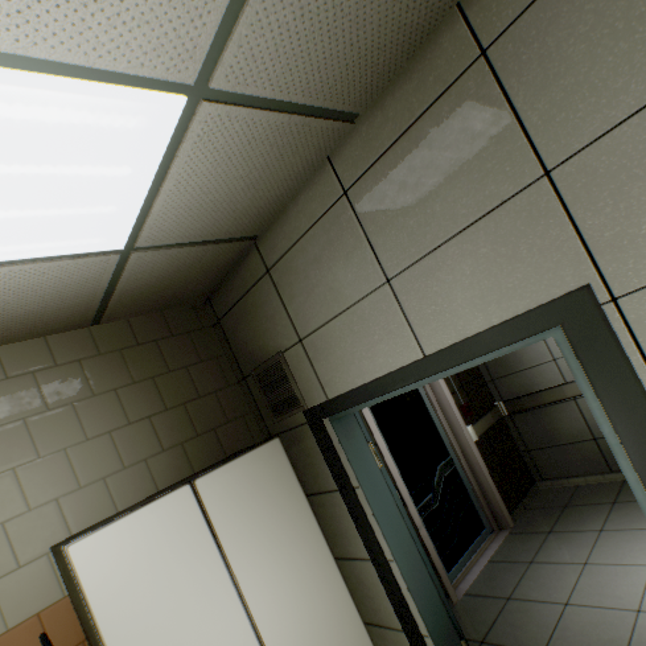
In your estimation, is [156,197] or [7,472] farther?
[7,472]

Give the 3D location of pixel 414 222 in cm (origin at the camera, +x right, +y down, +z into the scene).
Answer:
(41, -44, 188)

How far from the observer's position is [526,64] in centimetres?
144

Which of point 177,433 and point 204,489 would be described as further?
point 177,433

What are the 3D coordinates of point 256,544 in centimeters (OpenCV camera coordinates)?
(-37, 124, 231)

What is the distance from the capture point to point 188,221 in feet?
7.08

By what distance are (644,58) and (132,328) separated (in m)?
3.02

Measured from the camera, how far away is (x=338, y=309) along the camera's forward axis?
234 centimetres

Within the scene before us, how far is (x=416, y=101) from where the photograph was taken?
5.75 feet

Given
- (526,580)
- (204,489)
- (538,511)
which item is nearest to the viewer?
(204,489)

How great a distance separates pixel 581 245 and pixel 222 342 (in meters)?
2.59

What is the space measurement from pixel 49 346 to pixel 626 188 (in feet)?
10.0

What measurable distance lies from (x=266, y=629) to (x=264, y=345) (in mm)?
1662

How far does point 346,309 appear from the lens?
2.30 metres

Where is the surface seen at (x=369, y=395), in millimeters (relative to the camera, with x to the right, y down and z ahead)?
(258, 407, 2302)

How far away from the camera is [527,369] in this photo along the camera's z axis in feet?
15.9

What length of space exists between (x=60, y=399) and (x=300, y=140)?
208 centimetres

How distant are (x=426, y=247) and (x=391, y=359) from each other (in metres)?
0.60

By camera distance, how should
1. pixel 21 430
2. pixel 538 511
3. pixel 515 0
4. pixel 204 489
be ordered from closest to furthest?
pixel 515 0 < pixel 204 489 < pixel 21 430 < pixel 538 511

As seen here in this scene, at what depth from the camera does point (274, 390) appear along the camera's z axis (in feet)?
9.74

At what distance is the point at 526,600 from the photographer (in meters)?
3.24

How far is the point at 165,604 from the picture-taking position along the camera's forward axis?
1967mm

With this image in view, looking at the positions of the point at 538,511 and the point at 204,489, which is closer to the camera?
the point at 204,489
